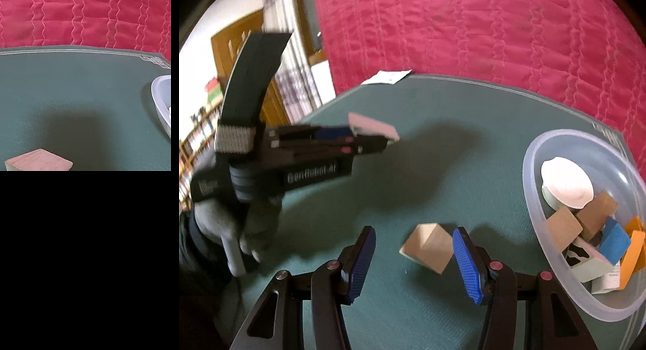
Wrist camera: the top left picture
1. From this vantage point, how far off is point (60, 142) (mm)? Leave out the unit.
187
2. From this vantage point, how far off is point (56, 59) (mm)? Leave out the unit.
370
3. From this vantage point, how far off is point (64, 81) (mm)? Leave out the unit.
300
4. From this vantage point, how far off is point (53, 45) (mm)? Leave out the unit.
457
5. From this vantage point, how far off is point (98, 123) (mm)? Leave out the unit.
225
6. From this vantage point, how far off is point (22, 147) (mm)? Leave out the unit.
172
